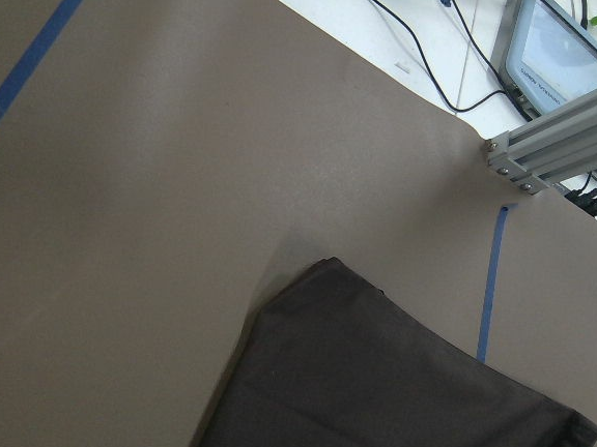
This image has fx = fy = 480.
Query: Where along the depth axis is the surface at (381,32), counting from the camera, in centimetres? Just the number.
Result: 61.5
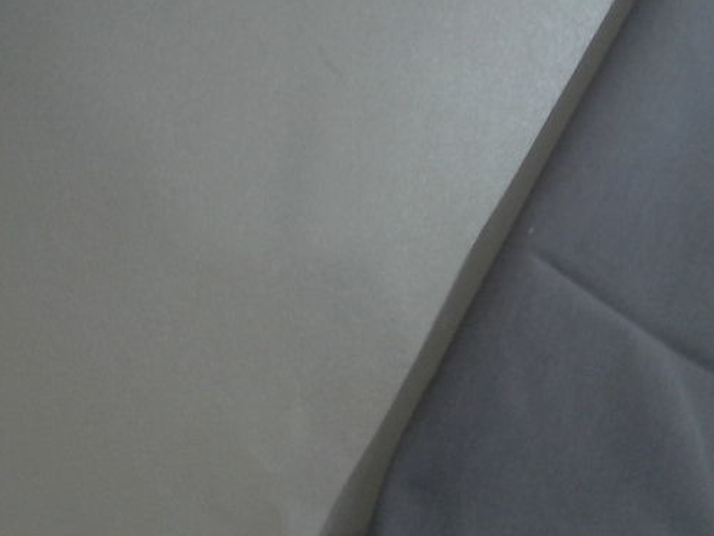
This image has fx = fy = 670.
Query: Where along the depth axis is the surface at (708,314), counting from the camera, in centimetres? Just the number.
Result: 20.6
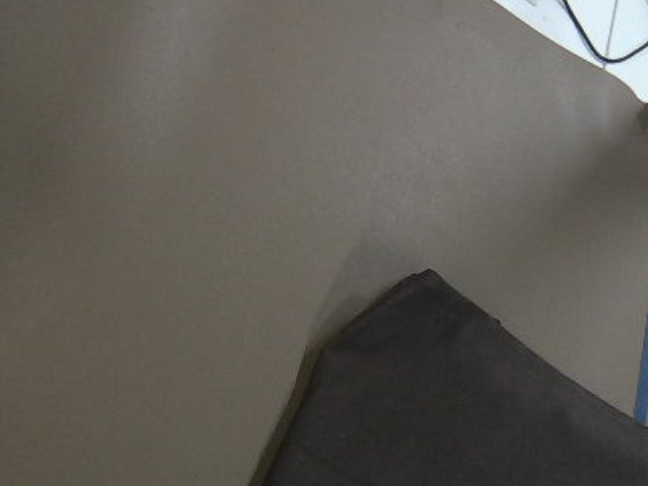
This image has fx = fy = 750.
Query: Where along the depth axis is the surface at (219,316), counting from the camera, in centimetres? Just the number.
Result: 33.7
